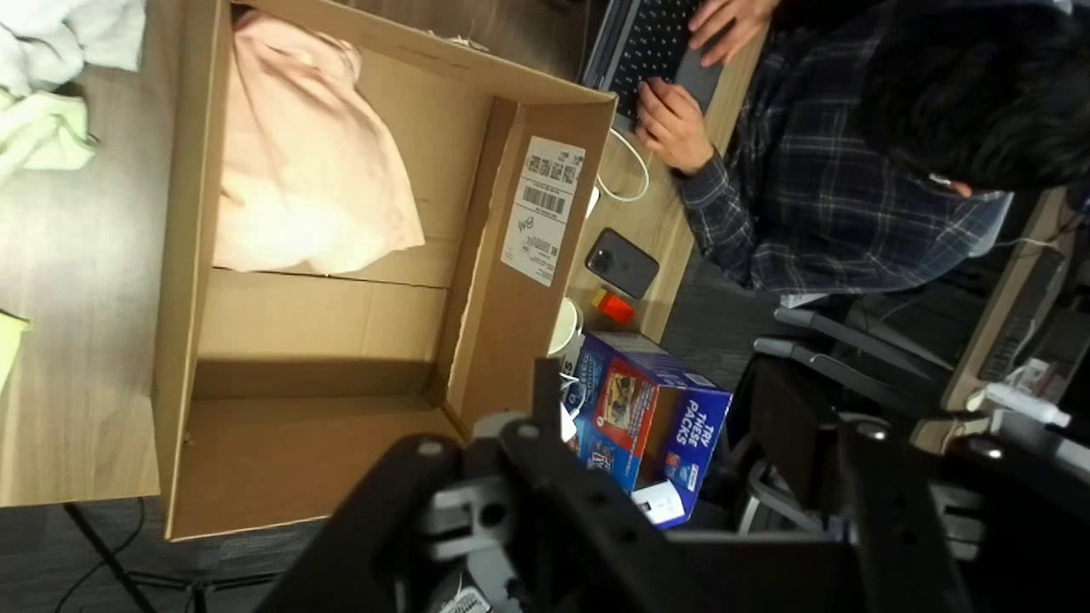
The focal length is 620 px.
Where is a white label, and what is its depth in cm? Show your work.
Position in the image: (543, 210)
Edges: (524, 274), (559, 142)
Span in pixels = √((559 − 524)² + (274 − 142)²) = 137 px
True span ≈ 15.5 cm
Depth = focal length × true span ÷ span in pixels = 620 × 15.5 ÷ 137 = 70.1 cm
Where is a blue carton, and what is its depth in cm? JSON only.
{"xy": [698, 426], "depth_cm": 103.1}
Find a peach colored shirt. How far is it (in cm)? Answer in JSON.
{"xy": [306, 170], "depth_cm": 69.5}
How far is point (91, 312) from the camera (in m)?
0.685
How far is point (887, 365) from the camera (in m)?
2.334
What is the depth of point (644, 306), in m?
1.171
